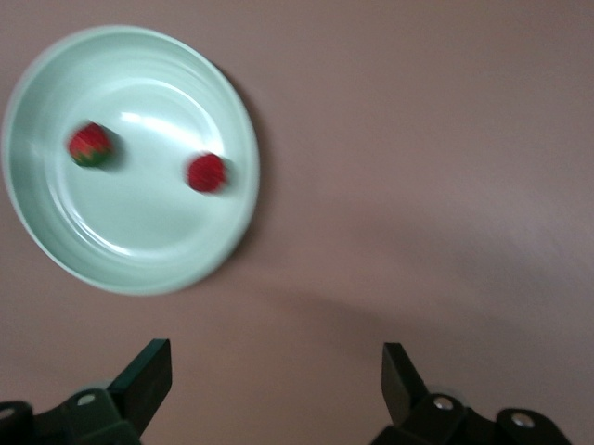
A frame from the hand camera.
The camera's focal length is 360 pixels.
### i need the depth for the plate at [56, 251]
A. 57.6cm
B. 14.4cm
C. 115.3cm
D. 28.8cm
D.

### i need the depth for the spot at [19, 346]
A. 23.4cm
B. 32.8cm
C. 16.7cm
B.

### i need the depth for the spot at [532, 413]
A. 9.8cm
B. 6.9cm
A.

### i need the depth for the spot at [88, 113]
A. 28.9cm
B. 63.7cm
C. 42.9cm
A.

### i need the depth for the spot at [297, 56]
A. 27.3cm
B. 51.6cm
A.

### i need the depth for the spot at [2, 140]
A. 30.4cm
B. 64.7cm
A.

